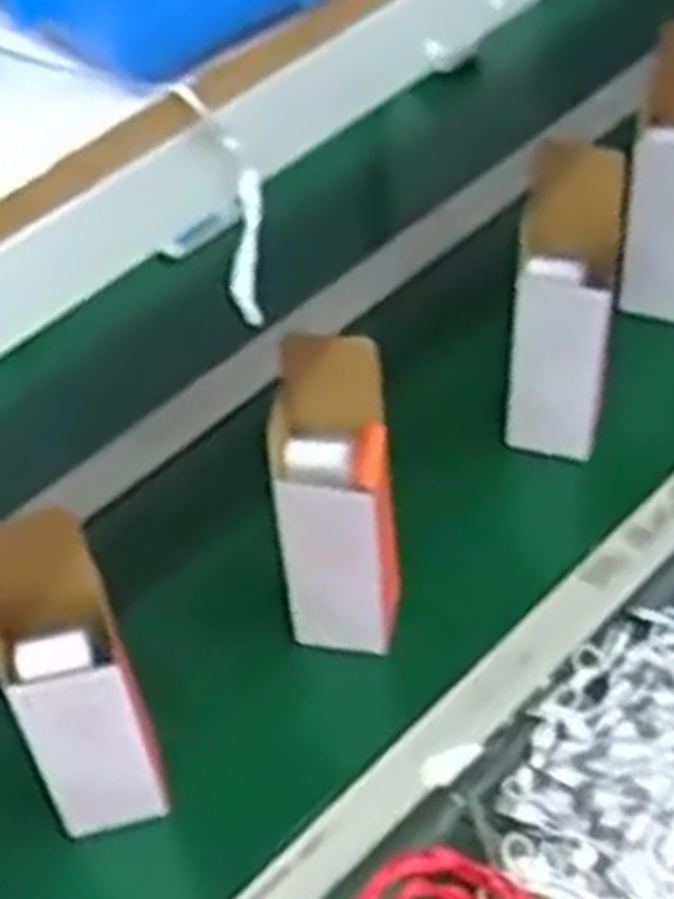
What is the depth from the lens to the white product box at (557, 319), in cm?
100.3
